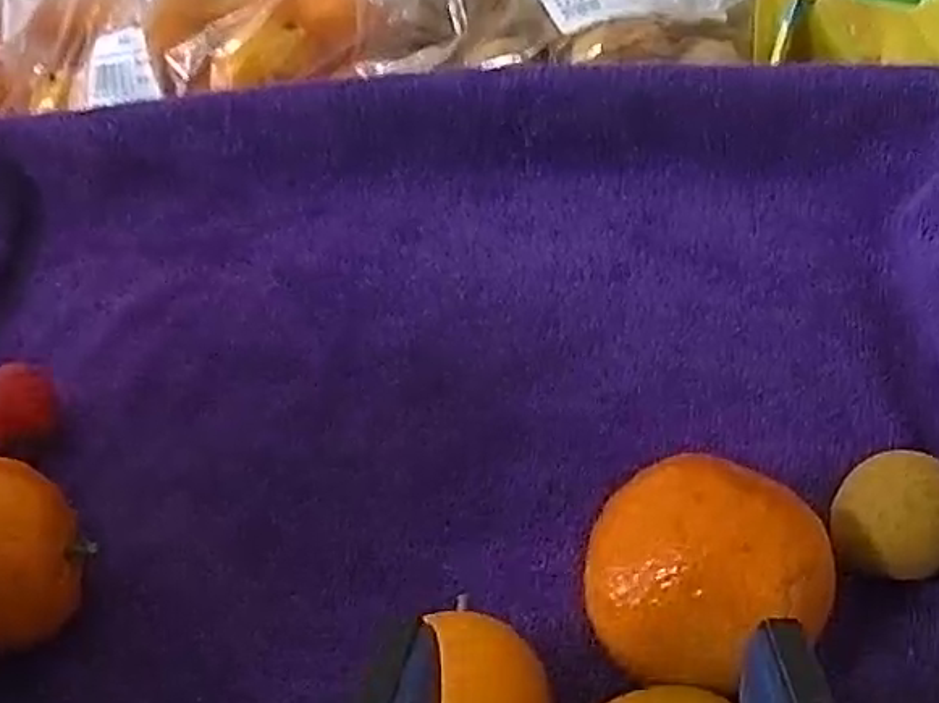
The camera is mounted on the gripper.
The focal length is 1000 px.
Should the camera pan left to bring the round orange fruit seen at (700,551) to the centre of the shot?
No.
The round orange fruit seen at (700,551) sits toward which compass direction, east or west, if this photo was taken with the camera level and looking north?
East.
